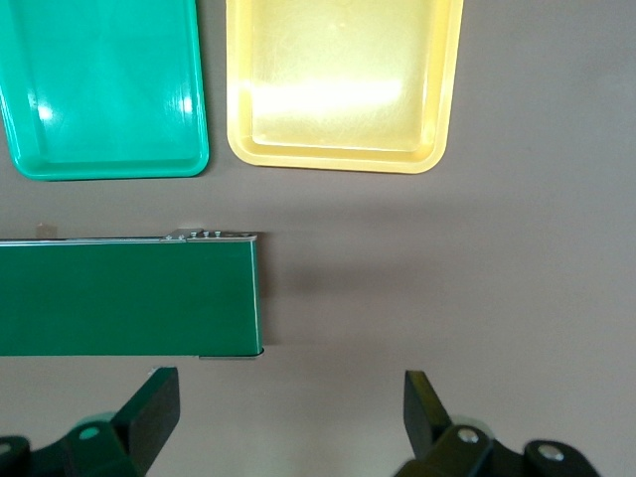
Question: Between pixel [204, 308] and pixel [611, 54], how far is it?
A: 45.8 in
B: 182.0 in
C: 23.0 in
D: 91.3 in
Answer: C

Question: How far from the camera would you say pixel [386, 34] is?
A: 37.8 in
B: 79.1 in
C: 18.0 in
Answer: C

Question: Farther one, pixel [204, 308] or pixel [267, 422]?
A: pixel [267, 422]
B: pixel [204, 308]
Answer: A

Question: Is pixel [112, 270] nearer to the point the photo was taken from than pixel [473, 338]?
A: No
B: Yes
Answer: B

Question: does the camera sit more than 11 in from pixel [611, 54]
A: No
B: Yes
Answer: B

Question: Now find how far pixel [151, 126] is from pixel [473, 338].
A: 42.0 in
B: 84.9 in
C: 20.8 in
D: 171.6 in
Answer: C

